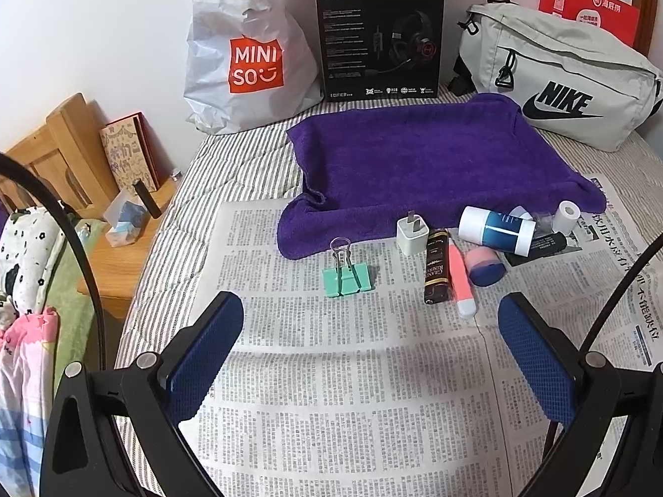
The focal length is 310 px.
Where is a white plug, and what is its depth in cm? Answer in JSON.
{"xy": [410, 230], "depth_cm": 29.4}
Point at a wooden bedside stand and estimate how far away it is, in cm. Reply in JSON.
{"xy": [117, 269], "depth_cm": 49.4}
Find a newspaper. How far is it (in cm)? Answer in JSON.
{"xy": [377, 397], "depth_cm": 20.2}
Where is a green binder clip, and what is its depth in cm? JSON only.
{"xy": [349, 278], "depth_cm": 27.5}
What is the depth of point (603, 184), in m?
0.35
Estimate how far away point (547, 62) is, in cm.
39.4
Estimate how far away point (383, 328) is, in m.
0.25
